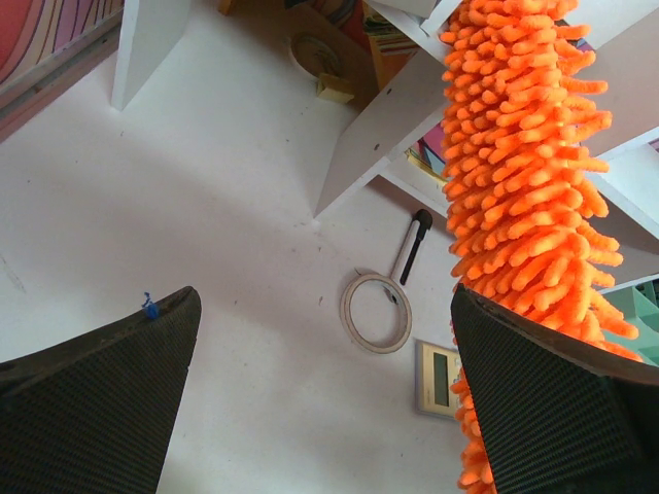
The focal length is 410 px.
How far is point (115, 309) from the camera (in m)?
0.338
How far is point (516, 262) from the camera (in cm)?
20.5
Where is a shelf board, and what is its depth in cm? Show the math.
Position in the image: (408, 177)
Opposite edges: (413, 196), (428, 173)
Apparent span = sqrt((428 - 413)^2 + (196 - 173)^2) = 27 px
Physical span: about 3.0 cm
Depth = focal length * physical span / apparent span = 410 * 3.0 / 27 = 45.6 cm
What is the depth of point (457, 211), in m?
0.249
